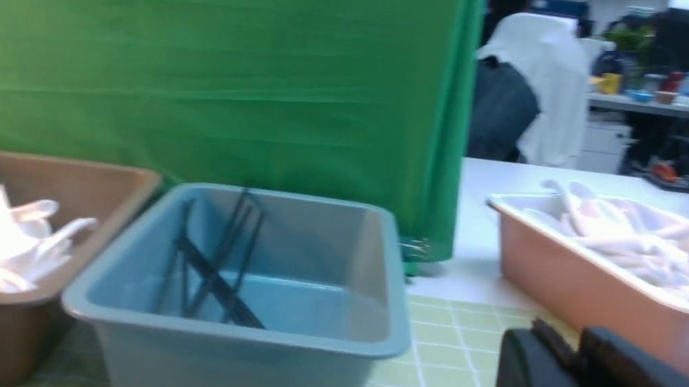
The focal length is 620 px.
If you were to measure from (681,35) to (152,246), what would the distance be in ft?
10.251

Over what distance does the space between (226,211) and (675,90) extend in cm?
282.9

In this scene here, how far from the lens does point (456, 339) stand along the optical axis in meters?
0.579

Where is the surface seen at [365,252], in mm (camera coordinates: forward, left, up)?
(615, -21, -59)

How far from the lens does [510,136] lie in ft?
4.665

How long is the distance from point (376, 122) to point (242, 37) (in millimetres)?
160

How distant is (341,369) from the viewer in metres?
0.380

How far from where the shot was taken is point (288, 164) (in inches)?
26.08

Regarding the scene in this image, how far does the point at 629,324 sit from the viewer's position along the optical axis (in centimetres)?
56.1

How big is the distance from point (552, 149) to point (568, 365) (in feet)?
4.936

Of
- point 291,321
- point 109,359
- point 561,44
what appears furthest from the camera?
point 561,44

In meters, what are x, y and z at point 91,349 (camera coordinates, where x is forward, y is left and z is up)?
(0.479, 0.198, -0.122)

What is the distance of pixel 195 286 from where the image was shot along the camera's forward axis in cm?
55.9

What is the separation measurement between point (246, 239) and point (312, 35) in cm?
21.7

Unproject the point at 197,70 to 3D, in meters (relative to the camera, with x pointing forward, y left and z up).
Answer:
(0.631, 0.149, 0.125)

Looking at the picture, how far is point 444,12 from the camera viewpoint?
609 millimetres

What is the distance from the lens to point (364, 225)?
2.038 feet

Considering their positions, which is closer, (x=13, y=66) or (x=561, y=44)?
(x=13, y=66)

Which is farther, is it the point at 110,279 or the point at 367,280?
the point at 367,280

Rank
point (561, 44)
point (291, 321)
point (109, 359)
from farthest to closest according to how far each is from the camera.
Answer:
point (561, 44) → point (291, 321) → point (109, 359)

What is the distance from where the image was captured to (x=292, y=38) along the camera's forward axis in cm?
61.8

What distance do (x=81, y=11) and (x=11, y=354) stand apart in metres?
0.357

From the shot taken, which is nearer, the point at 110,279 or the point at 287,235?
the point at 110,279
